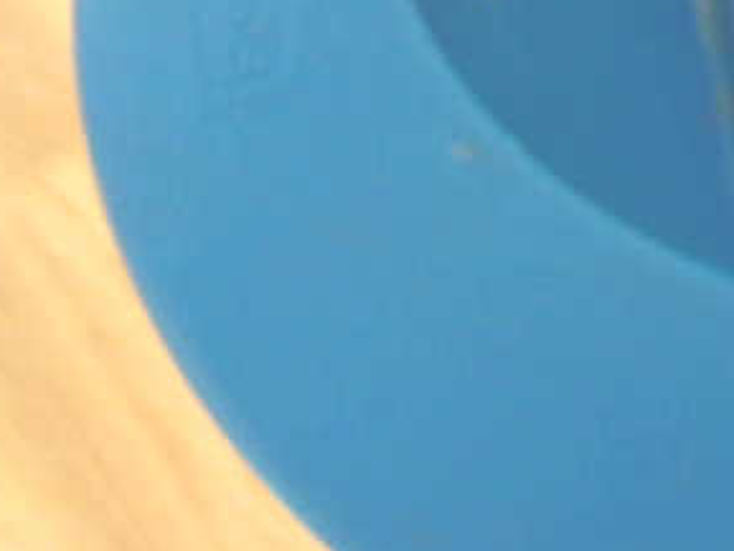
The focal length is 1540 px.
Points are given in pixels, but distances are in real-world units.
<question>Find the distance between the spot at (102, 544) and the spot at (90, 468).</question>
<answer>2.4cm.</answer>
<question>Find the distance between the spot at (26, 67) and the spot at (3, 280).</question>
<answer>7.1cm.</answer>
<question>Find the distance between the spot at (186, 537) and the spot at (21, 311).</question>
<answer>9.1cm.</answer>
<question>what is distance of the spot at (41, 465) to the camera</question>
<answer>50.8cm.</answer>
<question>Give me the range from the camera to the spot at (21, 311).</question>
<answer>51.1cm.</answer>
